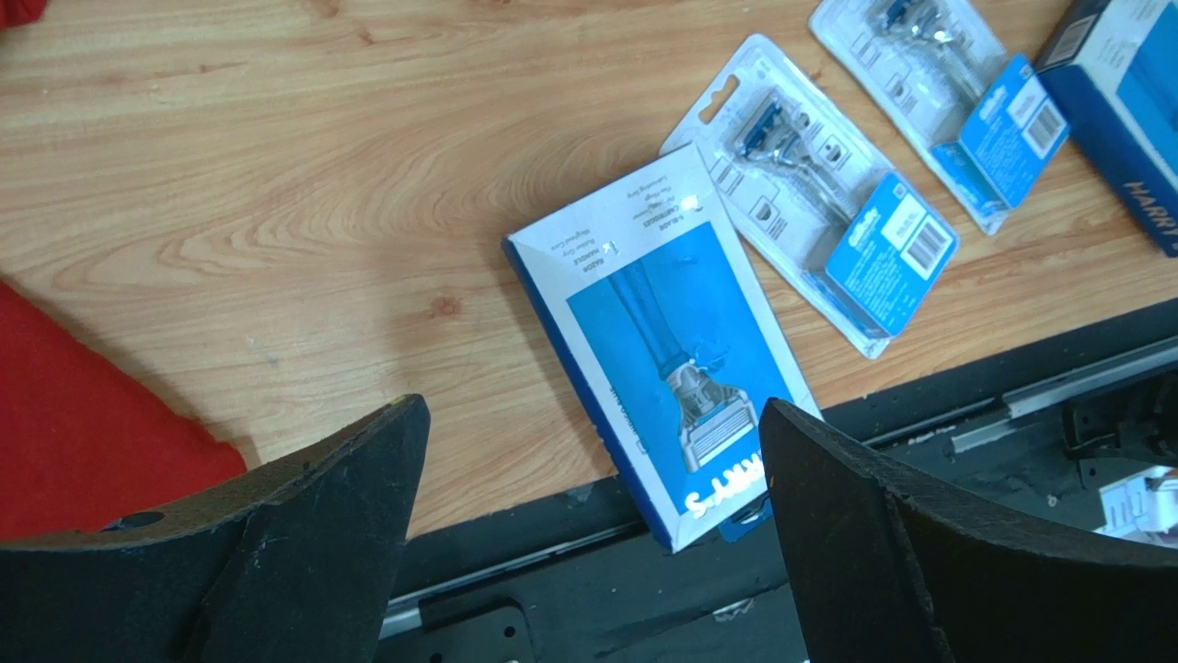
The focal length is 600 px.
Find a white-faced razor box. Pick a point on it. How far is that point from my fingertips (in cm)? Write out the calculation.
Where the fingertips would meet: at (594, 413), depth ≈ 14.9 cm
White-faced razor box: at (631, 265), depth ≈ 30.7 cm
Ahead = object depth - fingertip depth = 30.7 - 14.9 = 15.8 cm
Right of the fingertips ≈ 1.8 cm
Down from the fingertips ≈ -5.6 cm
Straight-line distance = sqrt(ahead^2 + right^2 + down^2) = sqrt(15.8^2 + 1.8^2 + (-5.6)^2) = 16.9 cm
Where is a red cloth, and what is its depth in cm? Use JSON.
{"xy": [104, 457], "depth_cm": 25.7}
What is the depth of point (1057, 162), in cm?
42.7
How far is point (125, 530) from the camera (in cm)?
7.0
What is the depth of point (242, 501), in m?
0.082
